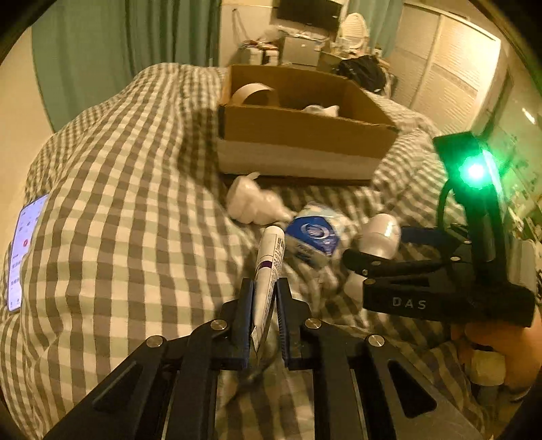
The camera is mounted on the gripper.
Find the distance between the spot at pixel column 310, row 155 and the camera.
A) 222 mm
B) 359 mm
A) 222 mm
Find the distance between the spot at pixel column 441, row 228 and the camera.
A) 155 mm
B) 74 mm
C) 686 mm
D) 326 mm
A) 155 mm
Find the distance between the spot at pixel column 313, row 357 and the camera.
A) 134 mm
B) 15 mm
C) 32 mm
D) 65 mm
D) 65 mm
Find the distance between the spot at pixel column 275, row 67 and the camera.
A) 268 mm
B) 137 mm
A) 268 mm
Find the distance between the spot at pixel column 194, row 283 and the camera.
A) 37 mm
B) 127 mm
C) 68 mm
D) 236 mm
B) 127 mm
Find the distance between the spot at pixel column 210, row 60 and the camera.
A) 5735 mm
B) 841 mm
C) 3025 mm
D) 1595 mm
D) 1595 mm
